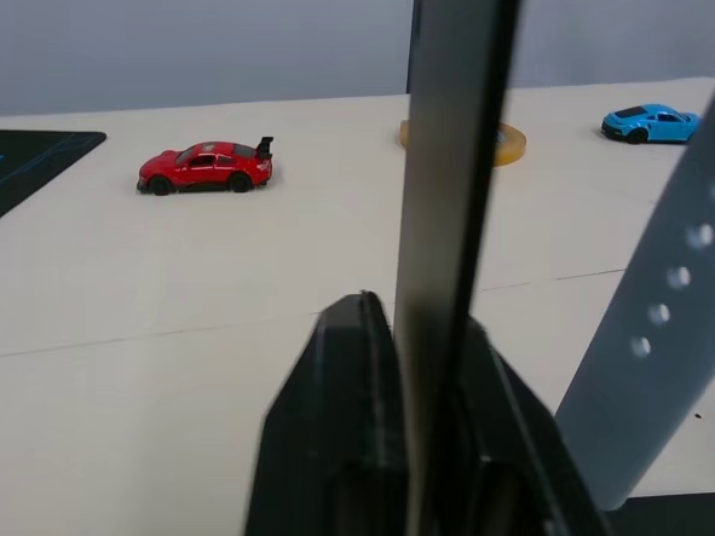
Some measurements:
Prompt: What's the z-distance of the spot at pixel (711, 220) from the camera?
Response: 8.4cm.

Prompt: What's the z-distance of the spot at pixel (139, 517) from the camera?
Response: 15.0cm.

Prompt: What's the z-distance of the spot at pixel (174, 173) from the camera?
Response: 35.5cm.

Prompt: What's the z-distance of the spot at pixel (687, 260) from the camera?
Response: 8.9cm.

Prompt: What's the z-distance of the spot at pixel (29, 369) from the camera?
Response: 20.4cm.

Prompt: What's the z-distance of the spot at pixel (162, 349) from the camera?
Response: 21.7cm.

